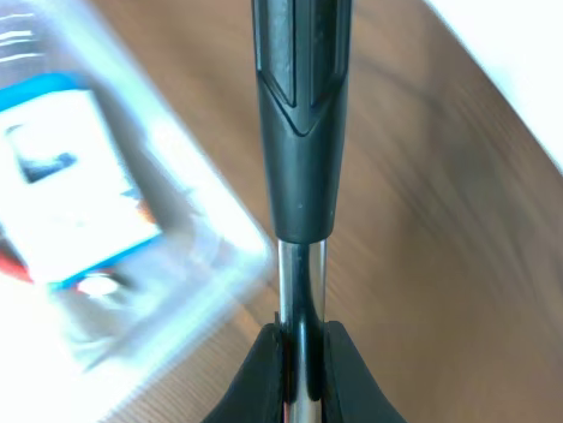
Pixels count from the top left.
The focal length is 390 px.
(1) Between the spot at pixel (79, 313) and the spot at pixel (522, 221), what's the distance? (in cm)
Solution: Best guess: 42.4 centimetres.
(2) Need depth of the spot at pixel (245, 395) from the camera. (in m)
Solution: Its depth is about 0.063 metres.
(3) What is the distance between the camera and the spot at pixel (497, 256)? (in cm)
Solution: Depth: 38.7 centimetres.
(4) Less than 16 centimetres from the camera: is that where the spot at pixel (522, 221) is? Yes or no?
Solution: No.
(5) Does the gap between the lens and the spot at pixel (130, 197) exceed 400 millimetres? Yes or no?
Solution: No.
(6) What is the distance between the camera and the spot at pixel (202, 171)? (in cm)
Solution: Approximately 33.5 centimetres.
